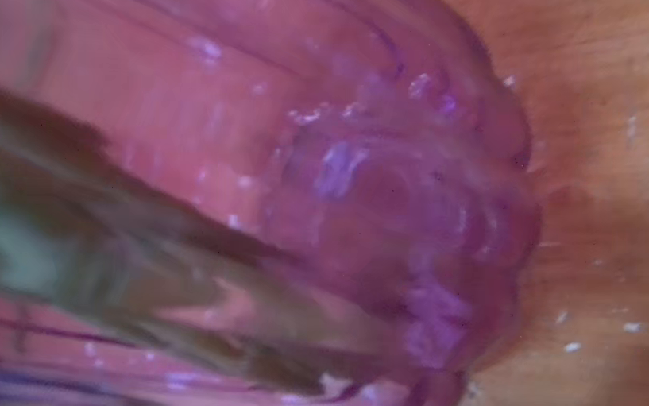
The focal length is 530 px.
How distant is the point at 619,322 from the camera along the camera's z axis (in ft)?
0.369

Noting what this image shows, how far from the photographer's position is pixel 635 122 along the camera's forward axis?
0.388 ft

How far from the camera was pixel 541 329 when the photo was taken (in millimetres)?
121

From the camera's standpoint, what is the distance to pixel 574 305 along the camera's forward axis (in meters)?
0.118

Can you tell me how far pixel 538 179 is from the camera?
0.421ft

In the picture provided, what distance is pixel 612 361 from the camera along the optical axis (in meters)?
0.112

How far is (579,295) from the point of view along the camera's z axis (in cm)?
11.8

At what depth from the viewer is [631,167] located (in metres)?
0.117

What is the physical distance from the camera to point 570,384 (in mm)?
116
